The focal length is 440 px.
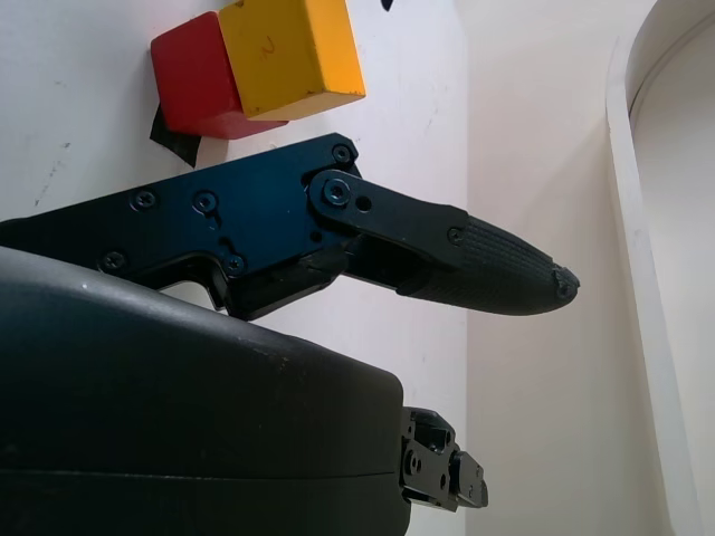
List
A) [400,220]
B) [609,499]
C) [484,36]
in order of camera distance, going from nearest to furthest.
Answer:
[400,220]
[609,499]
[484,36]

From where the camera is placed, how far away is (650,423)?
0.565 metres

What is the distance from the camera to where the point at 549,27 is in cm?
95.4

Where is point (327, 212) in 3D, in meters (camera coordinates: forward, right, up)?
(0.088, -0.008, 0.011)

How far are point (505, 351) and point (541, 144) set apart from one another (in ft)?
1.383

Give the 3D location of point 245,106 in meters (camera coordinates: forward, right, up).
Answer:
(0.212, -0.059, 0.079)

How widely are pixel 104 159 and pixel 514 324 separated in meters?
0.653

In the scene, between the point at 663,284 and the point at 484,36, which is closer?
the point at 663,284

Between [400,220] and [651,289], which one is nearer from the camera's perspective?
[400,220]

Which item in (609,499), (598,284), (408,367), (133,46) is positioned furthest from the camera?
(598,284)

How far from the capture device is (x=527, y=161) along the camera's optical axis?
852 millimetres

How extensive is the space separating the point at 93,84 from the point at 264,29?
0.082 meters

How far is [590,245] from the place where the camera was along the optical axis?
0.748m

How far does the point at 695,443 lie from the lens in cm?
62.6

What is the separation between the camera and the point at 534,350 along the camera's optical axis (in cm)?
69.7

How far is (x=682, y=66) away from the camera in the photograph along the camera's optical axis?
36.78 inches

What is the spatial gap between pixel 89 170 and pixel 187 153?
0.058m

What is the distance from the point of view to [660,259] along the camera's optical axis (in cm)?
75.4

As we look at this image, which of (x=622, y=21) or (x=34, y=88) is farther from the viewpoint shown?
(x=622, y=21)

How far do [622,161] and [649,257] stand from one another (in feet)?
0.564

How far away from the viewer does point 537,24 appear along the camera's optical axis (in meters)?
0.967

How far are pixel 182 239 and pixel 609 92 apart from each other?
0.872 m

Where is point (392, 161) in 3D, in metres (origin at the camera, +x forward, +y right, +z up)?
(0.502, 0.029, 0.123)
